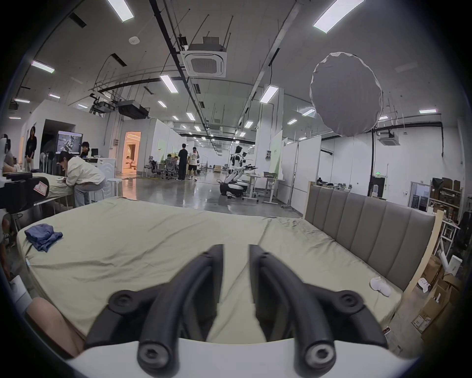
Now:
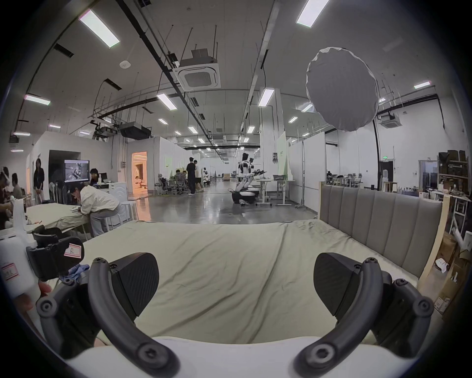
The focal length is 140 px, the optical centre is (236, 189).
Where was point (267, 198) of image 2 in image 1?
[254, 194]
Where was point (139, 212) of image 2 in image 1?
[125, 192]
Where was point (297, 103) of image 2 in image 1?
[299, 106]
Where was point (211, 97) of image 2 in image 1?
[214, 86]
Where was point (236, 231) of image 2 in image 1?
[217, 218]
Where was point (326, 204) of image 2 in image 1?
[313, 204]
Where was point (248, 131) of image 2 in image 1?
[246, 126]
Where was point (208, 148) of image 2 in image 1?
[203, 137]
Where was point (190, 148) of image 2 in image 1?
[185, 135]
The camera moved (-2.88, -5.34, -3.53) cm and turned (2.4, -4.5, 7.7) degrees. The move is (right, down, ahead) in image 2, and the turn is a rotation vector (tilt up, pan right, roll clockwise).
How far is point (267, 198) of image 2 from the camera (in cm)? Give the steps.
In image 1: (254, 194)
Lens distortion: small
Corrected for the turn = (254, 194) rotated by (-2.4, 4.5, -7.7) degrees = (266, 197)
Shift in x = 266 - 267 = -1 px, too small to triangulate
Depth by eye ~ 483.5 cm
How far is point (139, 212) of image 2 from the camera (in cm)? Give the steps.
In image 1: (125, 192)
Lens distortion: too large to triangulate
Depth by eye ~ 343.0 cm
